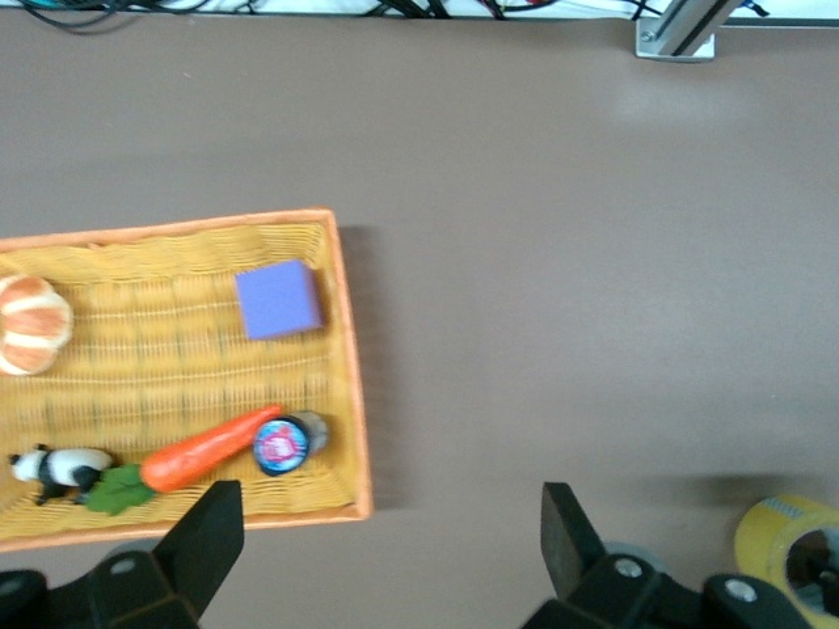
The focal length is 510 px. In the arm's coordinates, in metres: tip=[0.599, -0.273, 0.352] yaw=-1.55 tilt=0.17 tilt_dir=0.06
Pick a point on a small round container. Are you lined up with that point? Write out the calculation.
Small round container: pixel (286, 439)
Spot straight below the gripper: (417, 411)
Error right in the image ≈ -0.107 m
Error up in the image ≈ -0.014 m
Image right, in the arm's axes = (cos(yaw), sin(yaw)) = (cos(-1.55), sin(-1.55)) = (0.021, -1.000)
Image up, in the arm's axes = (-sin(yaw), cos(yaw)) = (1.000, 0.021)
Move = error right × image right + error up × image up = -0.107 × (0.021, -1.000) + (-0.014) × (1.000, 0.021) = (-0.016, 0.107) m
Target = tip + move = (0.599, -0.273) + (-0.016, 0.107) = (0.583, -0.166) m
Length of the move = √((-0.016)² + 0.107²) = 0.108 m
Lined up (within 0.02 m)? 0.108 ≥ 0.02, so no
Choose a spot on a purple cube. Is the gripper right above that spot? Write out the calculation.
Purple cube: pixel (278, 294)
Spot straight below the gripper: (417, 411)
Error right in the image ≈ -0.121 m
Error up in the image ≈ 0.112 m
Image right, in the arm's axes = (cos(yaw), sin(yaw)) = (cos(-1.55), sin(-1.55)) = (0.021, -1.000)
Image up, in the arm's axes = (-sin(yaw), cos(yaw)) = (1.000, 0.021)
Move = error right × image right + error up × image up = -0.121 × (0.021, -1.000) + 0.112 × (1.000, 0.021) = (0.109, 0.123) m
Target = tip + move = (0.599, -0.273) + (0.109, 0.123) = (0.708, -0.150) m
Length of the move = √(0.109² + 0.123²) = 0.164 m
Lined up (within 0.02 m)? 0.164 ≥ 0.02, so no
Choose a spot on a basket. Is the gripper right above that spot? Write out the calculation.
Basket: pixel (159, 366)
Spot straight below the gripper: (417, 411)
Error right in the image ≈ -0.263 m
Error up in the image ≈ 0.048 m
Image right, in the arm's axes = (cos(yaw), sin(yaw)) = (cos(-1.55), sin(-1.55)) = (0.021, -1.000)
Image up, in the arm's axes = (-sin(yaw), cos(yaw)) = (1.000, 0.021)
Move = error right × image right + error up × image up = -0.263 × (0.021, -1.000) + 0.048 × (1.000, 0.021) = (0.042, 0.264) m
Target = tip + move = (0.599, -0.273) + (0.042, 0.264) = (0.641, -0.009) m
Length of the move = √(0.042² + 0.264²) = 0.267 m
Lined up (within 0.02 m)? 0.267 ≥ 0.02, so no
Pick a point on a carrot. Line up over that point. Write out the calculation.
Carrot: pixel (176, 465)
Spot straight below the gripper: (417, 411)
Error right in the image ≈ -0.225 m
Error up in the image ≈ -0.044 m
Image right, in the arm's axes = (cos(yaw), sin(yaw)) = (cos(-1.55), sin(-1.55)) = (0.021, -1.000)
Image up, in the arm's axes = (-sin(yaw), cos(yaw)) = (1.000, 0.021)
Move = error right × image right + error up × image up = -0.225 × (0.021, -1.000) + (-0.044) × (1.000, 0.021) = (-0.049, 0.224) m
Target = tip + move = (0.599, -0.273) + (-0.049, 0.224) = (0.550, -0.049) m
Length of the move = √((-0.049)² + 0.224²) = 0.229 m
Lined up before the move (within 0.02 m)? 0.229 ≥ 0.02, so no
